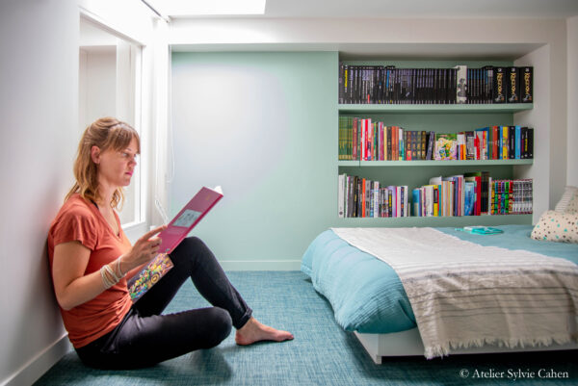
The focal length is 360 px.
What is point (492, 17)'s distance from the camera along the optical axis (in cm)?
285

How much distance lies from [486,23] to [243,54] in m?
2.01

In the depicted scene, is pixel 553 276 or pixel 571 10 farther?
pixel 571 10

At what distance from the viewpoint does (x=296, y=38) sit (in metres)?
2.86

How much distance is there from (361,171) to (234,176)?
3.83 ft

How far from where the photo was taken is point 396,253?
5.96 feet

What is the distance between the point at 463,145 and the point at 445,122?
13.6 inches

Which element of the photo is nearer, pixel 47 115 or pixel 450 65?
pixel 47 115

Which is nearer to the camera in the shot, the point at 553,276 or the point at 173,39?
the point at 553,276

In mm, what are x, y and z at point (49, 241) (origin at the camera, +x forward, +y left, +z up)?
(1387, 932, -188)

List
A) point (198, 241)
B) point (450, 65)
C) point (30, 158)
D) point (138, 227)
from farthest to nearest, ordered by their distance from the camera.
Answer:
point (450, 65), point (138, 227), point (198, 241), point (30, 158)

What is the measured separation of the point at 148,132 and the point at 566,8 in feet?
11.0

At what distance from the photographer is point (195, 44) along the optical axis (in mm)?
2904

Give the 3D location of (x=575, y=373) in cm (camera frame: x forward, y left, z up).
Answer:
(146, -117, -74)

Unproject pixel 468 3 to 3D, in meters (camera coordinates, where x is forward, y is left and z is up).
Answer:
(2.61, -1.32, 1.39)

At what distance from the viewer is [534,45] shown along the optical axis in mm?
2943

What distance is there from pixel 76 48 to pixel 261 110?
162 centimetres

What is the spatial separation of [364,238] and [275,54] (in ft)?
5.84

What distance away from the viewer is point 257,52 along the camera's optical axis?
3082 mm

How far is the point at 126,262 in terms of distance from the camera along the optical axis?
121 centimetres

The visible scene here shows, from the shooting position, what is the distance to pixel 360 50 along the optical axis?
304cm

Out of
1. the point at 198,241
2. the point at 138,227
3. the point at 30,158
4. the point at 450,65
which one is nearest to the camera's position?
the point at 30,158

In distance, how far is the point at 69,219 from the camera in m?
1.23
